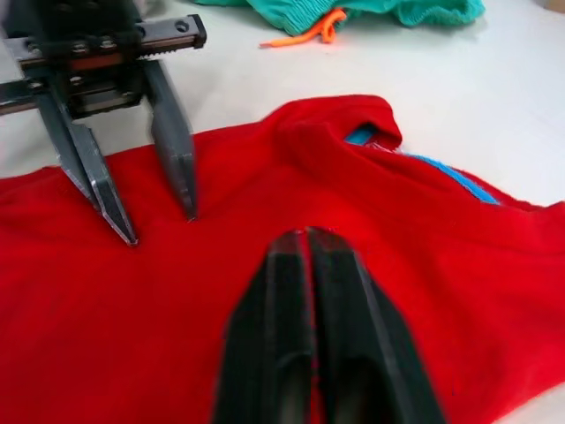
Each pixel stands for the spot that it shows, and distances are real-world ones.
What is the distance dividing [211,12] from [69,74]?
0.844 feet

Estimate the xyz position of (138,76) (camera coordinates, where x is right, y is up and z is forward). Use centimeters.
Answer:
(-7.4, 6.8, 17.6)

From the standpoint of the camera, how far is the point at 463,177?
175mm

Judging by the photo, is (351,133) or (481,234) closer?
(481,234)

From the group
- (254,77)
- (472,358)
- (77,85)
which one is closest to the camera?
(472,358)

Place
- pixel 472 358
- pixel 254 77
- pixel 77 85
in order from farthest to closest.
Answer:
pixel 254 77 > pixel 77 85 > pixel 472 358

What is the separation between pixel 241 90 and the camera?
0.26 metres

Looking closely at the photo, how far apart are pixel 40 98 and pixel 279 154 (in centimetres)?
11.7

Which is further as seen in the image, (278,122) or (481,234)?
(278,122)

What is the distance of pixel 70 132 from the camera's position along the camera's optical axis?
15.3 centimetres

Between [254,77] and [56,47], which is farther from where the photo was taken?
[254,77]

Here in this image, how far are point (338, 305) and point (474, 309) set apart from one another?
0.323 feet

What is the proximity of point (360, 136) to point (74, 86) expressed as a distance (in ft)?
0.51

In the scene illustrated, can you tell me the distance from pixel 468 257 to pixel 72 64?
196 mm

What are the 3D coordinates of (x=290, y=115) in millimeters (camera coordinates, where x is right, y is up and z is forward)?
(6, 59, 217)

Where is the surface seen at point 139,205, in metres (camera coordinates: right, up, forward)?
(-0.065, 0.002, 0.158)

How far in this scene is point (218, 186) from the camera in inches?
6.86

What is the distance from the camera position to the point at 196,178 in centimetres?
16.8

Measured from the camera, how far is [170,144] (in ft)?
0.54

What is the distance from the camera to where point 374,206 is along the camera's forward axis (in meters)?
0.17

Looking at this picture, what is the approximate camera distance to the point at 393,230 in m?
0.16

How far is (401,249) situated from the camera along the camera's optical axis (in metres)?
0.15

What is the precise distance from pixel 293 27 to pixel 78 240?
27.5cm
